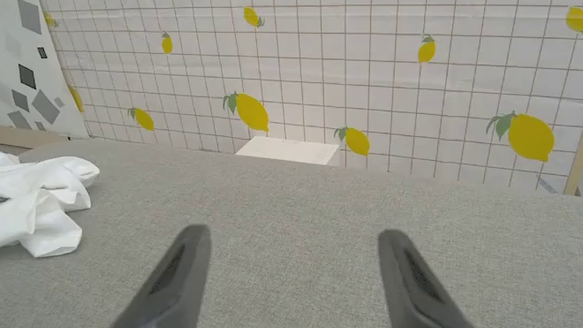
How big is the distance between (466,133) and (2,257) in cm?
80.5

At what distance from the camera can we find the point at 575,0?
2.356 feet

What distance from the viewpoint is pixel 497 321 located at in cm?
25.1

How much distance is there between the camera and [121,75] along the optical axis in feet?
3.803

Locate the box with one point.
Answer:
(285, 149)

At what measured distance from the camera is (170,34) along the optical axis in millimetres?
1042

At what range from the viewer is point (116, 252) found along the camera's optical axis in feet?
1.090

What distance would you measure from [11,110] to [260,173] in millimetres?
1321

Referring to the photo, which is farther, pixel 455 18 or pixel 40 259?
pixel 455 18

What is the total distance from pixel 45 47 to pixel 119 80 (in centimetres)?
24.8

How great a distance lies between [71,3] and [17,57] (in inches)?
12.38

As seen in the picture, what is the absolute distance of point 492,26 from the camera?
0.781 metres

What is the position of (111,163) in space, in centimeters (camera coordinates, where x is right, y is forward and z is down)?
(-20.9, 50.3, -0.1)

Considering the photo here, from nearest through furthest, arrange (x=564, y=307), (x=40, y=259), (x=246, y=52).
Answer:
1. (x=564, y=307)
2. (x=40, y=259)
3. (x=246, y=52)

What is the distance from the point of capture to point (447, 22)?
31.76 inches

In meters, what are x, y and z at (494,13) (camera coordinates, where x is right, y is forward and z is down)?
(0.346, 0.772, -0.255)

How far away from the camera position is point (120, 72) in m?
1.153

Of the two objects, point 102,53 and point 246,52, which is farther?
point 102,53
